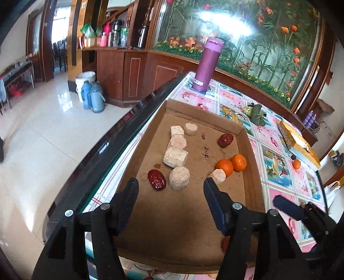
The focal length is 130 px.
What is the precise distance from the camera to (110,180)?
0.17 meters

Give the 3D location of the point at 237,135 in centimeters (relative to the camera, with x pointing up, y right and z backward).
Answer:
(2.4, 16.6, -30.5)

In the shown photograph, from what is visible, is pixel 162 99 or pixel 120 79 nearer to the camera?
pixel 162 99

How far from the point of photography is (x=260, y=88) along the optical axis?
3.513 feet

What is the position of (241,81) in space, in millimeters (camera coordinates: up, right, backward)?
(627, 689, -1057)

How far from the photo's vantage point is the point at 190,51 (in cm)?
106.7

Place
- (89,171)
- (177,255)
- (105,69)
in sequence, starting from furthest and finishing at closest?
(105,69)
(89,171)
(177,255)

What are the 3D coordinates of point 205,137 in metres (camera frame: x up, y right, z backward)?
(0.016, 0.073, -0.277)

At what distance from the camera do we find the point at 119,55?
1.05 m

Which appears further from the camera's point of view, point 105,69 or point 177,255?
point 105,69

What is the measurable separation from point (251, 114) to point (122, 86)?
4.429 feet

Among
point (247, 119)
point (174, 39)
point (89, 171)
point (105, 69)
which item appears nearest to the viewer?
point (89, 171)

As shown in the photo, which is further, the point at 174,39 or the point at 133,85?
the point at 133,85

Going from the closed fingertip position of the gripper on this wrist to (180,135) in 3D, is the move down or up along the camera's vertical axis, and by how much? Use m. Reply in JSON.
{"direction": "up", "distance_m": 0.051}

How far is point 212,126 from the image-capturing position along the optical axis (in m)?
0.31

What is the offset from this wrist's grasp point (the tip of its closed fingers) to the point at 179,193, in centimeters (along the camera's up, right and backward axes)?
(-3.4, 1.2, -5.0)

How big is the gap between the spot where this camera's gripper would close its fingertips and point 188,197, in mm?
67

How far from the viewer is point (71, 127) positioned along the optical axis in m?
1.13

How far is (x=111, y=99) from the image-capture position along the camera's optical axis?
4.766 ft

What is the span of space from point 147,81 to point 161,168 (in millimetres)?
1405

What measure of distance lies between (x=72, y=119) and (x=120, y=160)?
1.50m

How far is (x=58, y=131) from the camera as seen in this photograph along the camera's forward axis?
104.7cm

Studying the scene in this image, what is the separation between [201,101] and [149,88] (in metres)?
1.18

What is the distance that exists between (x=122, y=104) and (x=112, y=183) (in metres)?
1.49

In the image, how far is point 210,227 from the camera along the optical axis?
151mm

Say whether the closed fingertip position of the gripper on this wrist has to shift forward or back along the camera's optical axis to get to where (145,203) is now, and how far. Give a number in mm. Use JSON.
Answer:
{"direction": "forward", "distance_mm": 30}

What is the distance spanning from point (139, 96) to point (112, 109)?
359 millimetres
